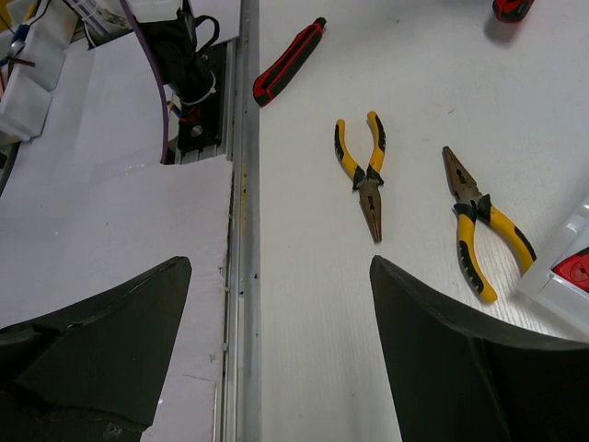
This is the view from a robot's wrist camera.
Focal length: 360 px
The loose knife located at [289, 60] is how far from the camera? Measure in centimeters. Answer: Maybe 51 centimeters.
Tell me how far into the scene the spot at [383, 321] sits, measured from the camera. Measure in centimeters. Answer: Close to 13 centimeters.
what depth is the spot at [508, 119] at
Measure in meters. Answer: Close to 0.38 meters.
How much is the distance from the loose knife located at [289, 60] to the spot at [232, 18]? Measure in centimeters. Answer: Approximately 20 centimeters.
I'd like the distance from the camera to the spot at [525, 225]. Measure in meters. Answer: Roughly 0.33 meters from the viewpoint.
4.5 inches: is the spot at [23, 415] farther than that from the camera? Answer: no
